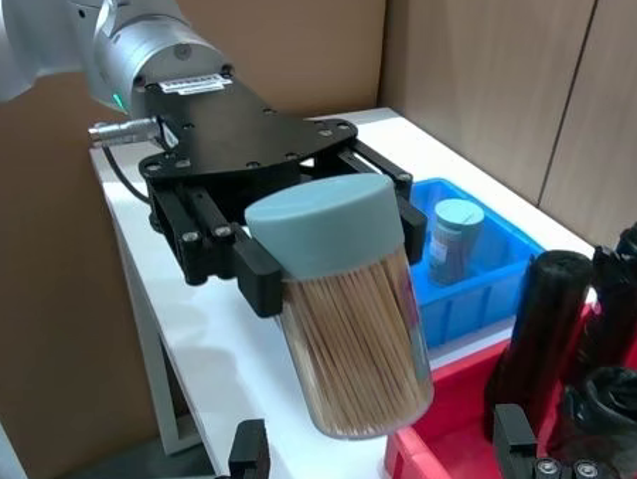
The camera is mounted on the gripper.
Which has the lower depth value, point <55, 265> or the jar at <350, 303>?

the jar at <350, 303>

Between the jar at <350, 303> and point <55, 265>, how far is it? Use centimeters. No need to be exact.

80 centimeters

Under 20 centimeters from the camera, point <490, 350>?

nope

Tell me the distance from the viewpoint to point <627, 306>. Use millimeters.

391 millimeters

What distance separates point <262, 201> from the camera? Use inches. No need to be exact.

7 inches

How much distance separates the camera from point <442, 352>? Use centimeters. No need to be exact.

50 centimeters

